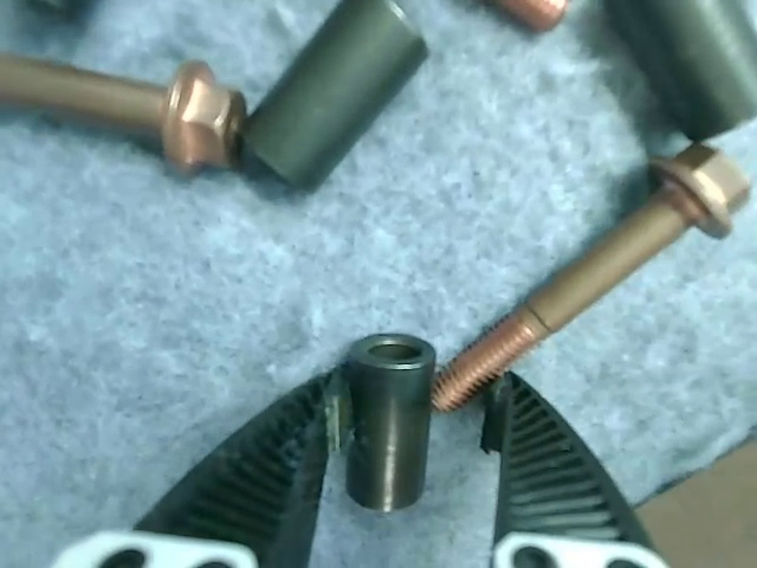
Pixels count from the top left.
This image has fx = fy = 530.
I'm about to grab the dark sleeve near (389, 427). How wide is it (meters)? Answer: Width-wise, the dark sleeve near (389, 427) comes in at 0.016m.
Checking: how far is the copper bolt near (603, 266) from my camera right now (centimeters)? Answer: Seen from the camera, the copper bolt near (603, 266) lies at a depth of 10.9cm.
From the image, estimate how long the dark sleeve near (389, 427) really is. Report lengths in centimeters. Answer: In the real world, the longest dimension of the dark sleeve near (389, 427) is about 3.7cm.
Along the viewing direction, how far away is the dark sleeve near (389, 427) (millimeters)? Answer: From the lens, the dark sleeve near (389, 427) is about 107mm away.
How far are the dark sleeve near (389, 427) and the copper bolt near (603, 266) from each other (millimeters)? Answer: The actual distance between the dark sleeve near (389, 427) and the copper bolt near (603, 266) is close to 54mm.
